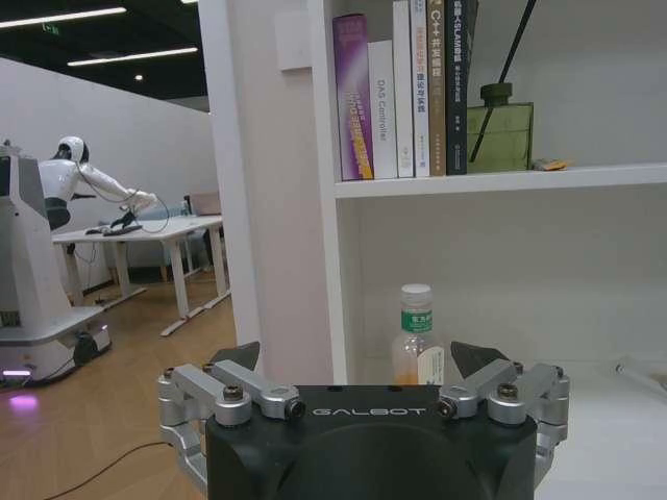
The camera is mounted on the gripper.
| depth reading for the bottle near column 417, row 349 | 53.5 cm |
